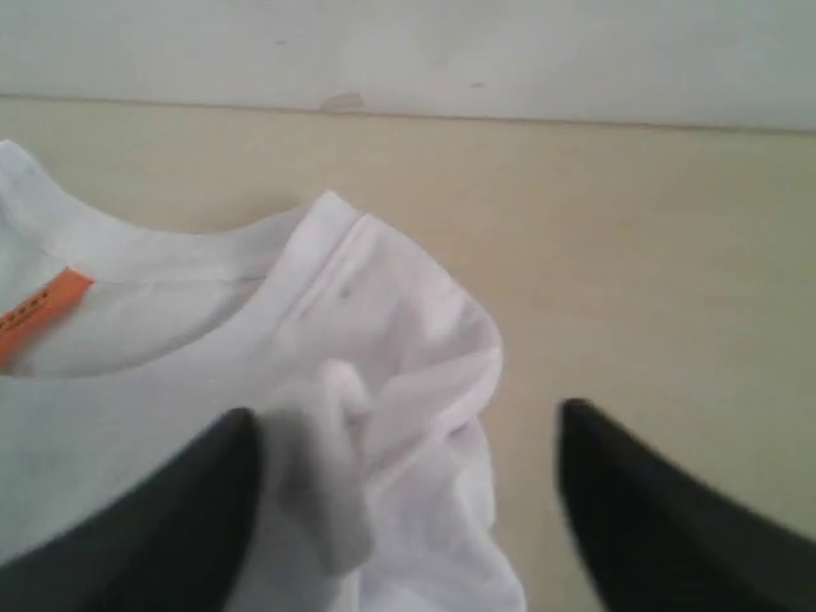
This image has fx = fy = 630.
<question>What forward advance puts the fingertips level with the orange neck tag (centimetres)? A rough figure will do. Number only.</question>
<answer>10</answer>
<question>What forward advance puts the fingertips level with the T-shirt at (310, 318) (centimetres)? A rough figure will do. Number only.</question>
<answer>8</answer>
<question>L/R offset to the orange neck tag from the tips (centimetres)? A rough figure will do. Number only. Use signs: + is right.</question>
<answer>-13</answer>
<question>Left/right offset of the T-shirt at (310, 318) with respect to the end effector (centimetres)? A rough figure will do. Number only. Count right as positive.</question>
<answer>-3</answer>
